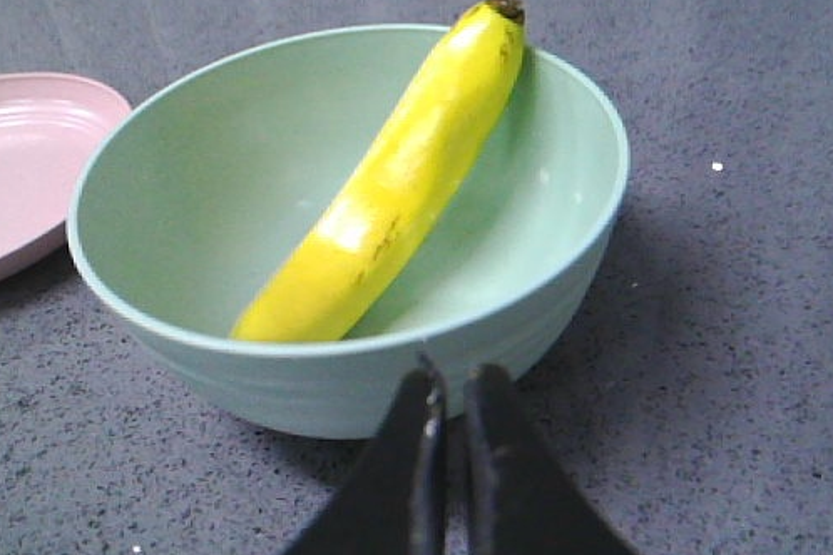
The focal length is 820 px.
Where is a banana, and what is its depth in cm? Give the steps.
Position in the image: (390, 203)
Edges: (363, 159), (439, 213)
Size in pixels = √((439 − 363)² + (213 − 159)²) = 93 px
Physical size ≈ 3.9 cm
Depth = focal length × physical size / size in pixels = 820 × 3.9 / 93 = 34.4 cm
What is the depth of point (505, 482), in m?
0.082
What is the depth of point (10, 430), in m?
0.326
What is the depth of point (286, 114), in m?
0.375
